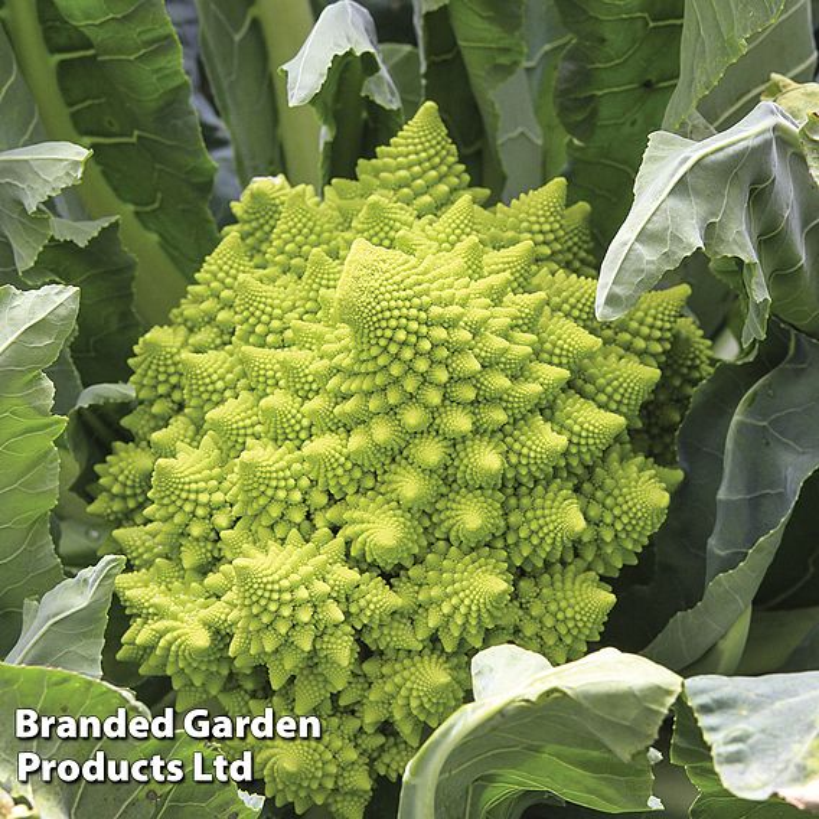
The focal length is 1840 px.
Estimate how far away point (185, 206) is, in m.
0.521
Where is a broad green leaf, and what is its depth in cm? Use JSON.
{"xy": [689, 505], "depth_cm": 47.4}
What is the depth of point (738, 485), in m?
0.451
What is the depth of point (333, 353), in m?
0.437
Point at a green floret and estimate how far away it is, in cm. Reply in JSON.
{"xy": [385, 460], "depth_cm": 44.1}
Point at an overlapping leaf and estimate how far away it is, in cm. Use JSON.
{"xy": [542, 736], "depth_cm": 38.1}
